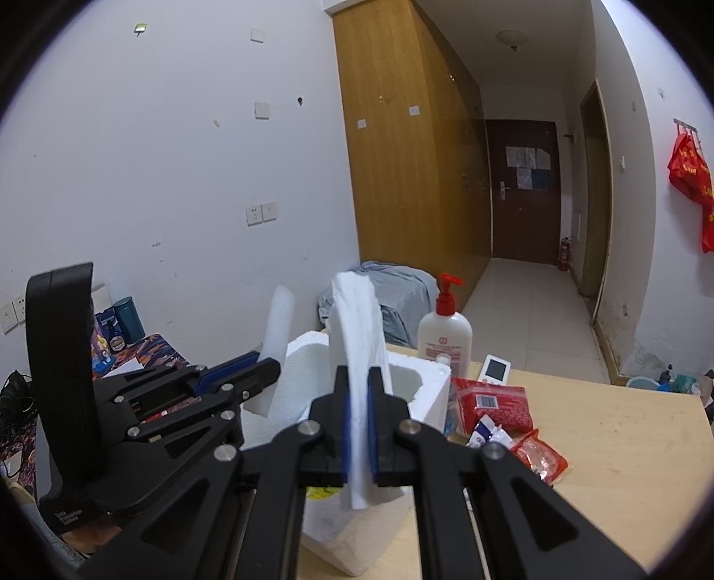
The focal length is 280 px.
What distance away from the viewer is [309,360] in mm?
301

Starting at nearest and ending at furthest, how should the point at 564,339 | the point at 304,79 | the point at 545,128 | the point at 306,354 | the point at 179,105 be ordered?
the point at 306,354, the point at 179,105, the point at 304,79, the point at 564,339, the point at 545,128

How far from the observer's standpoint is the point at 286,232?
1320 millimetres

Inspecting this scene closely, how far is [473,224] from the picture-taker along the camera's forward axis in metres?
2.32

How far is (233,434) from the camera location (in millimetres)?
113

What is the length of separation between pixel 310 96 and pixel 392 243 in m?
1.07

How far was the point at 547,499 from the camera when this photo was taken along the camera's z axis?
42 mm

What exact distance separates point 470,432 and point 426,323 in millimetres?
161

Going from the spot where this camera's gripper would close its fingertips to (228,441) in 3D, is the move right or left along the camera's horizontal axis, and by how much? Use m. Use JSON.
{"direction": "left", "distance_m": 0.065}

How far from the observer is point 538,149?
103.92 inches

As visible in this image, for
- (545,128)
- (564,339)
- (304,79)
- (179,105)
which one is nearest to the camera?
(179,105)

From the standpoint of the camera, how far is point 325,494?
13.4 cm

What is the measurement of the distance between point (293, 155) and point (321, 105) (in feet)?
1.44

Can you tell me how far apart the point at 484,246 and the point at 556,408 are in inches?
119.02

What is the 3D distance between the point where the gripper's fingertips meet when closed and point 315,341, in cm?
17.9

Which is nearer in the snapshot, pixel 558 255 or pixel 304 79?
pixel 304 79

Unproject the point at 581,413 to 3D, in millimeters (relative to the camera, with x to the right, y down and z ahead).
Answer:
(352, 174, 296)

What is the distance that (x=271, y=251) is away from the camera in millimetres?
1267

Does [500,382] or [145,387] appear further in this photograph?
[500,382]

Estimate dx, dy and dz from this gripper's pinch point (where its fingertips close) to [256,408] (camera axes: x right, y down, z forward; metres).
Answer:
(-0.072, 0.037, 0.044)

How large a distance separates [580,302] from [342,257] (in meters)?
2.40

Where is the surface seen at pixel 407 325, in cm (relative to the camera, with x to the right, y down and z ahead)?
(25.8, 11.4, 140.9)

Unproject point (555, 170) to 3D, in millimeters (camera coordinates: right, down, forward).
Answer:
(2657, -1790, 2621)

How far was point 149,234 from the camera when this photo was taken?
76.1cm

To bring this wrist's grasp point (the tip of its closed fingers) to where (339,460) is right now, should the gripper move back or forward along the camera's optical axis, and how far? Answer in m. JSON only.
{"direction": "back", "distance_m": 0.059}

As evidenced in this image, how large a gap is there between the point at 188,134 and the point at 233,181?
306mm

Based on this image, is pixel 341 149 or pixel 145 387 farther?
pixel 341 149
